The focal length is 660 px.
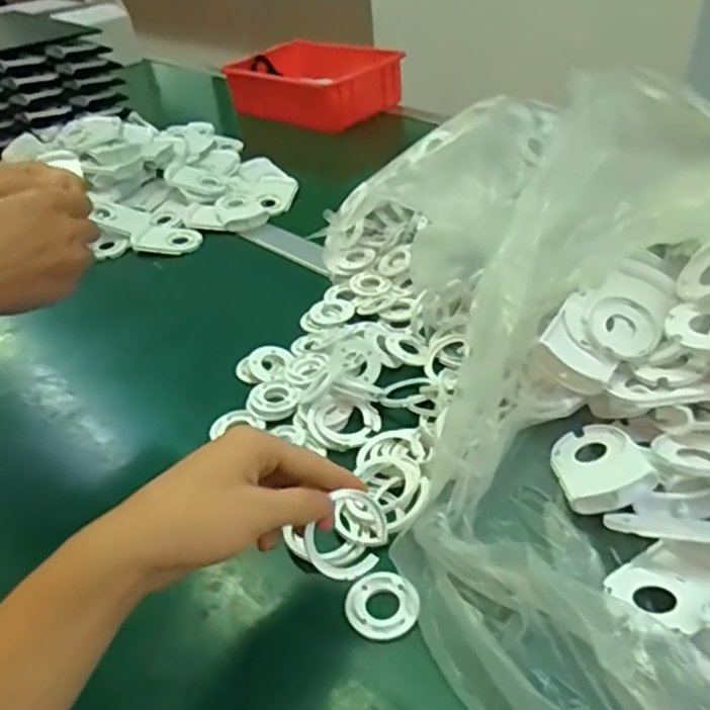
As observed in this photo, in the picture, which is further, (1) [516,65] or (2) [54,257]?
(1) [516,65]

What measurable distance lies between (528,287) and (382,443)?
0.534ft

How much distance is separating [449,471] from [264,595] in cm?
14.8

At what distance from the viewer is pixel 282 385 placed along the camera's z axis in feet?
1.910

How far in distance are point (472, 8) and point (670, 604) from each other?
1.670 meters

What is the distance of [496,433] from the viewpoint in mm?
481

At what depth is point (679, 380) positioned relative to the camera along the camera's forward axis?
0.473 metres

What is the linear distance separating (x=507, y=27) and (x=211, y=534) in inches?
68.21

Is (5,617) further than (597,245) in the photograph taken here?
No

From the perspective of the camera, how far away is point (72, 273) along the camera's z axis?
45.2 centimetres

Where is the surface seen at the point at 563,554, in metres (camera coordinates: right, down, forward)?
(0.132, 0.127, 0.421)

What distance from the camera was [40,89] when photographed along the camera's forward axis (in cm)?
110.6

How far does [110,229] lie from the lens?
2.816 feet

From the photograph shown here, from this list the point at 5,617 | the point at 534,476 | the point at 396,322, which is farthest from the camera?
the point at 396,322

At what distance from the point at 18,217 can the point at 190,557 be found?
0.813 ft

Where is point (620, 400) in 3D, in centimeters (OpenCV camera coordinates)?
(19.8, 3.4, 49.6)

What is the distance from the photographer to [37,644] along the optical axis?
0.949 feet

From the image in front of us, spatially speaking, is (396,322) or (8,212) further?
(396,322)

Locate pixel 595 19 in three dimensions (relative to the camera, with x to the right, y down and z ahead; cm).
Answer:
(60.6, -84.6, 167.6)

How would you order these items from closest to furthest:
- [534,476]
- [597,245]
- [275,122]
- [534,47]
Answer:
[534,476], [597,245], [275,122], [534,47]

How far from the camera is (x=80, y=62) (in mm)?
1118

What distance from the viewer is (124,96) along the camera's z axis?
3.899 feet

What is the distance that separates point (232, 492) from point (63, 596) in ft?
0.289
